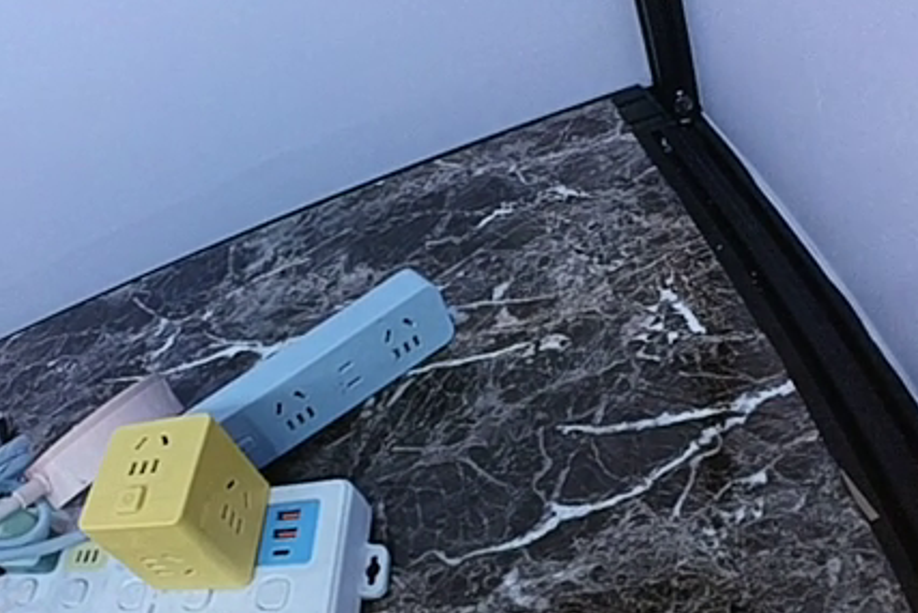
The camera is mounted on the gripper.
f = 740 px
Which way, left or right, would the white power strip socket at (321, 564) travel in the picture if someone kicked it straight at the yellow cube at (177, 502)?
=> Left
If the image were flipped top to bottom before planning, on which side, right or left, would the white power strip socket appear?
=> Left
